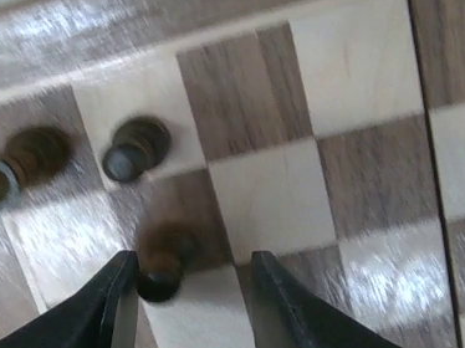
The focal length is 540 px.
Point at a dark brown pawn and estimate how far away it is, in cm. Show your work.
Position in the image: (30, 160)
Endpoints: (5, 149), (31, 185)
Span in the image = √((31 − 5)² + (185 − 149)²) = 44 px
Actual span ≈ 1.0 cm
Distance from the camera = focal length × actual span ÷ span in the image = 540 × 1.0 ÷ 44 = 12.3 cm
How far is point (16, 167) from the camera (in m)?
0.122
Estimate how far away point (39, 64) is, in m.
0.142
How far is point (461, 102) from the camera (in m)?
0.138
